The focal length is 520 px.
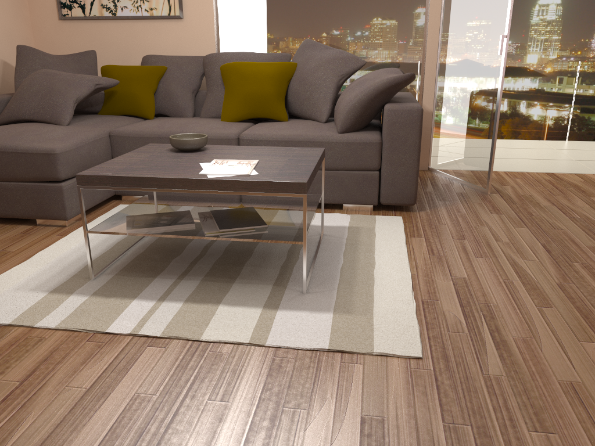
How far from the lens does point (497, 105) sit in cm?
398

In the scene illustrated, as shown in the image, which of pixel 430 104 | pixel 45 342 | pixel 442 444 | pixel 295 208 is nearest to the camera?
pixel 442 444

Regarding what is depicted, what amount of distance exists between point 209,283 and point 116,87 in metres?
2.65

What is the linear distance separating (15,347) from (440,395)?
1.64 metres

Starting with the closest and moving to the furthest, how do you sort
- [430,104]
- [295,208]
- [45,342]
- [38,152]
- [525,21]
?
[45,342]
[295,208]
[38,152]
[430,104]
[525,21]

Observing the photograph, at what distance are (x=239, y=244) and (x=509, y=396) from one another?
1.78 m

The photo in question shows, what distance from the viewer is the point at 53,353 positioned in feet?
6.58

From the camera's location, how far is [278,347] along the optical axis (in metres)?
2.04

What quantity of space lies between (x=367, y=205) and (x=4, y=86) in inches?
142

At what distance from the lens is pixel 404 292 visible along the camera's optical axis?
2.49 m

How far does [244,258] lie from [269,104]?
66.4 inches

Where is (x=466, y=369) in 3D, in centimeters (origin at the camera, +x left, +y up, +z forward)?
(-63, -54, 190)

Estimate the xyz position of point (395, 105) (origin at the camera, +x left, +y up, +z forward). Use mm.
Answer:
(-666, 797, 3505)

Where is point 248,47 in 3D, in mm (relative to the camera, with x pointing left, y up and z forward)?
(466, 1682, 4947)

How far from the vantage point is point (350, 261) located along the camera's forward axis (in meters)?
2.86

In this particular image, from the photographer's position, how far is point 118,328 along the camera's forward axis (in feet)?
7.11

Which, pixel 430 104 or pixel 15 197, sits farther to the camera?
pixel 430 104

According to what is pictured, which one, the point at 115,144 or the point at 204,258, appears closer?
the point at 204,258

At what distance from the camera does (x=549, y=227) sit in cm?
341

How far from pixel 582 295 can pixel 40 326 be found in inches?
97.3

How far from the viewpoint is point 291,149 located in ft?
9.99

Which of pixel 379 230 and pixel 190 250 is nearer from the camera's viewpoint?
pixel 190 250

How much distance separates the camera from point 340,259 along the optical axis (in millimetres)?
2879
